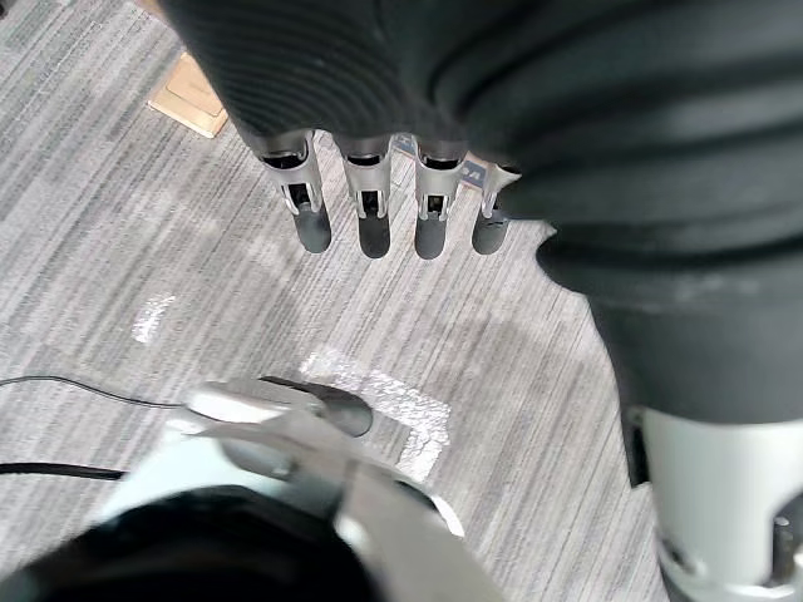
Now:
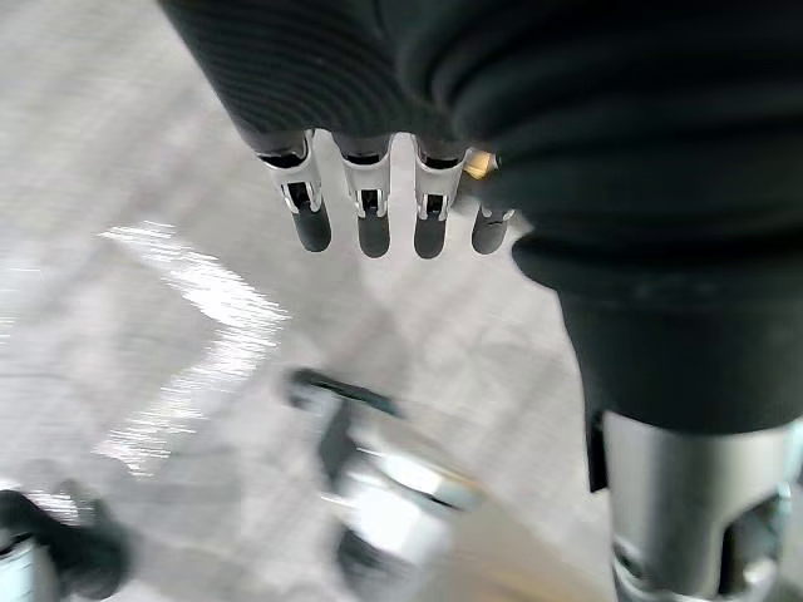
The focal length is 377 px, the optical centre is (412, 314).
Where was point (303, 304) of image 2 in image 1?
[466, 394]
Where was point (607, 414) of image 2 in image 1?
on the gripper
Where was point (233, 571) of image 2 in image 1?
out of view
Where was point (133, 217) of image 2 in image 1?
[317, 346]
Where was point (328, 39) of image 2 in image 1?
on the gripper
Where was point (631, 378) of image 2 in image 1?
on the gripper
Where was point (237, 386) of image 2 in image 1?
[425, 477]
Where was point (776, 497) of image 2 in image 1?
on the gripper
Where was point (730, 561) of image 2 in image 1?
on the gripper
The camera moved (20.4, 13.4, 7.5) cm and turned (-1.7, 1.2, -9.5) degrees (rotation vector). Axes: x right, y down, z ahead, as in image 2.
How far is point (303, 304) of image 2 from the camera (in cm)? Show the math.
Same point in image 1: (466, 394)
Lens distortion: small
With the camera's turn undone = (466, 394) rotated by (1.7, -1.2, 9.5) degrees = (445, 389)
Shift in x = 445 - 303 = 142 px
Pixels from centre = 445 - 412 = 33 px
Depth = (focal length * move right - pixels from centre * move ahead) / shift = (377 * 20.4 - 33 * 7.5) / 142 = (7690.8 - 247.5) / 142 = 7443.3 / 142 = 52.4 cm
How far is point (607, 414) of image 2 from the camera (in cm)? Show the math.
Same point in image 1: it moves with the camera, so can't triangulate
Depth ~ 7.6 cm
